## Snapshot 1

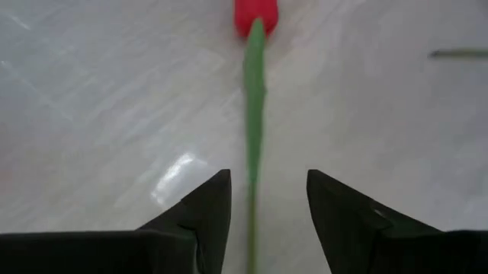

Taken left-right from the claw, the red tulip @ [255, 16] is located 4 millimeters to the left.
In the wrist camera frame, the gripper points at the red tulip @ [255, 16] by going up.
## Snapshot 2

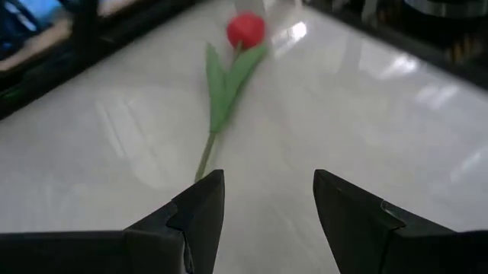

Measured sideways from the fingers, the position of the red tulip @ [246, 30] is 11 millimeters to the left.
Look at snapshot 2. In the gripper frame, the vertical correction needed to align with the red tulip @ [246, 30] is 73 millimeters up.
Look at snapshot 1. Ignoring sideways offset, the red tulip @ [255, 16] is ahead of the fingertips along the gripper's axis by 94 millimeters.
